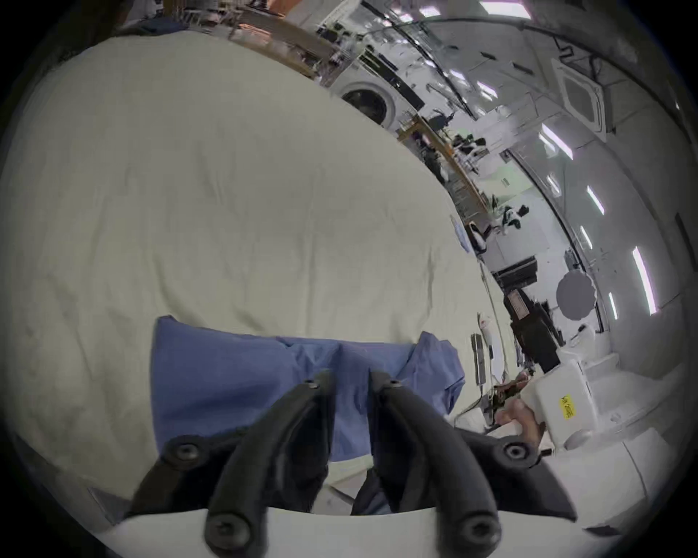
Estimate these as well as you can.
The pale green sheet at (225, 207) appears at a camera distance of twenty centimetres.
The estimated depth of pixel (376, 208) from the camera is forty-three centimetres.
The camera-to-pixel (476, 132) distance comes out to four hundred fifty-seven centimetres.
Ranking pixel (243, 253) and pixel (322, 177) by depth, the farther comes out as pixel (322, 177).
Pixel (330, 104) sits fifty-five centimetres from the camera.
